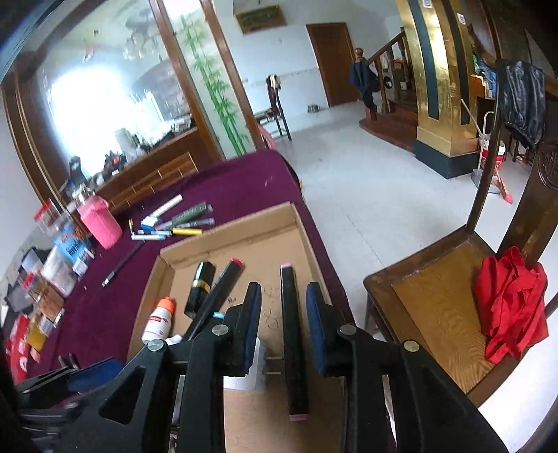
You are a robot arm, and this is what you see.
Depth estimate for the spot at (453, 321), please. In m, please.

Depth: 0.33 meters.

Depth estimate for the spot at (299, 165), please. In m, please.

Depth: 2.21 meters.

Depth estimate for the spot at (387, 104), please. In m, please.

Depth: 2.32 meters.

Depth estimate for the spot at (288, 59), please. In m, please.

Depth: 3.22 meters.

